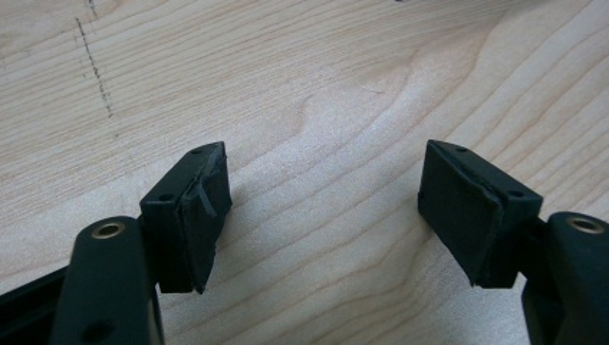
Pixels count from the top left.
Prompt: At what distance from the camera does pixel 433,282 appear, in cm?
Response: Its depth is about 9.6 centimetres.

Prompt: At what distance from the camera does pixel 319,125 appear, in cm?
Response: Its depth is about 12.0 centimetres.

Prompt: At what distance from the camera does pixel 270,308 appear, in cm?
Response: Its depth is about 9.2 centimetres.

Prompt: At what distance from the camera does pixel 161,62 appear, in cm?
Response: Its depth is about 13.4 centimetres.

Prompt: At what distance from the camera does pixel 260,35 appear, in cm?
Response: Its depth is about 14.2 centimetres.

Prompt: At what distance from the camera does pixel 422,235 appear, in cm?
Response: Its depth is about 10.2 centimetres.

